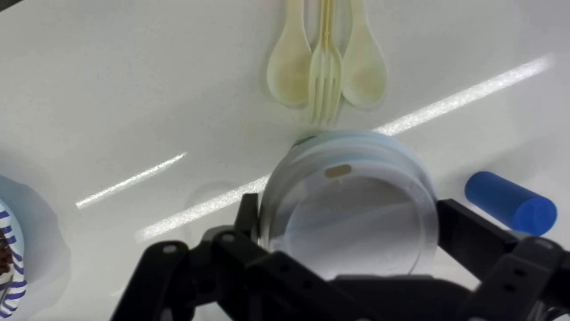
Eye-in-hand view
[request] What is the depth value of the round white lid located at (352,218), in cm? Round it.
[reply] Maybe 14 cm.
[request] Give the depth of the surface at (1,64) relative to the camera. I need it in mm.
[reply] About 243 mm.
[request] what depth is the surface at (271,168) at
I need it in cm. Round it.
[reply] About 27 cm from the camera.
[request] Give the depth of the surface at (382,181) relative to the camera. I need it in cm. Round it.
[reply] I'd estimate 14 cm.
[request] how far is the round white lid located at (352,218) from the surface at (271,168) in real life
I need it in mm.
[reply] Somewhere around 129 mm.
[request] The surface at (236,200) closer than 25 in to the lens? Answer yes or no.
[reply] Yes
